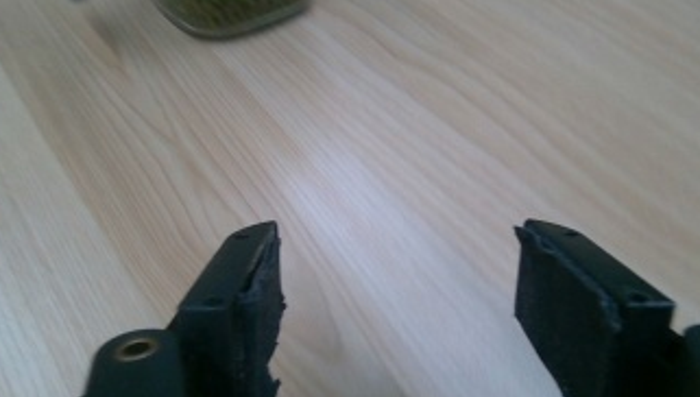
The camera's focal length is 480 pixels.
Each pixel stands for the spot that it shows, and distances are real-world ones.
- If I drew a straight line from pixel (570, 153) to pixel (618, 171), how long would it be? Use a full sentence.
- Measured in 3D, the distance from pixel (570, 153) to pixel (618, 171) is 21 millimetres.
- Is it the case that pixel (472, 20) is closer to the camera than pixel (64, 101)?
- no
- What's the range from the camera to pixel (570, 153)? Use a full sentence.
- The z-distance from the camera to pixel (570, 153) is 201 millimetres.
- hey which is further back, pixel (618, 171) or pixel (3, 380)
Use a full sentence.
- As for pixel (618, 171) and pixel (3, 380), the farther away is pixel (618, 171).
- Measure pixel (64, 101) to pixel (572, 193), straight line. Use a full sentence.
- The direct distance between pixel (64, 101) and pixel (572, 193) works out to 209 millimetres.
